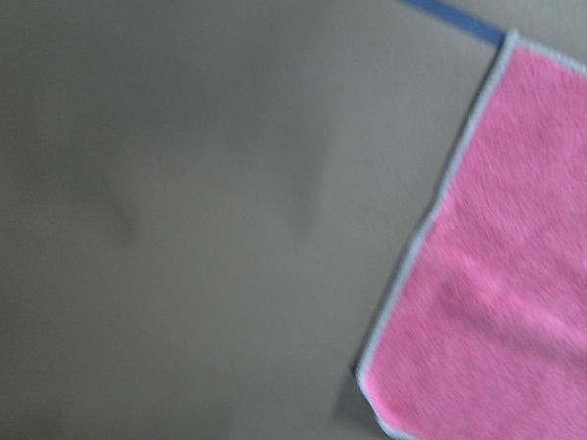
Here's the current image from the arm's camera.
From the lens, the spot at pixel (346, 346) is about 0.263 metres away.
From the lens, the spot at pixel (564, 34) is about 0.257 metres away.
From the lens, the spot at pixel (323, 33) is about 0.245 metres away.
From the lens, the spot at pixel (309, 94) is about 0.248 metres away.
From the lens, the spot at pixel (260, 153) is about 0.248 metres away.
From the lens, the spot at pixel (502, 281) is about 0.264 metres away.
